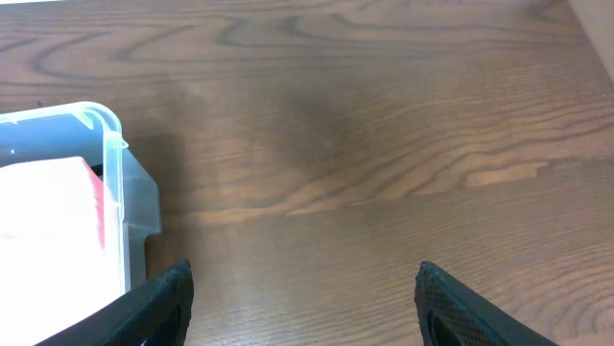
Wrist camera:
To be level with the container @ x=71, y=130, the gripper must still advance 18.0 cm.
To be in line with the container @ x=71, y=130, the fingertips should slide 19.9 cm left.
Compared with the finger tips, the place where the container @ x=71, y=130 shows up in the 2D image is higher.
